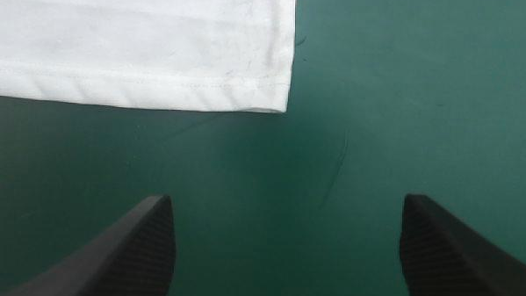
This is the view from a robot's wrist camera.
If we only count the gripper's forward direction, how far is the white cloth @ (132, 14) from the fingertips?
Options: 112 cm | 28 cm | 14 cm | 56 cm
14 cm
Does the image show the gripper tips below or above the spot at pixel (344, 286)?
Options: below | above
above
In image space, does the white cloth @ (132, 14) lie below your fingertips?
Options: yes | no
no
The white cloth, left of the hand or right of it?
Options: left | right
left
